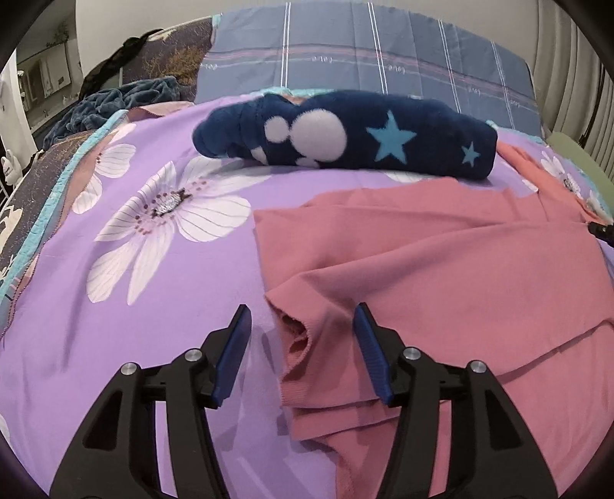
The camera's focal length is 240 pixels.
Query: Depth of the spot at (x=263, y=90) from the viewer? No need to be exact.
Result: 54 cm
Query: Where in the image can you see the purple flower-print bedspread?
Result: (x=134, y=268)
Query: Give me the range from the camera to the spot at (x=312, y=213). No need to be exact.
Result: 16 cm
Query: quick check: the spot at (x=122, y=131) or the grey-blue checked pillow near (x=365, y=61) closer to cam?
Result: the spot at (x=122, y=131)
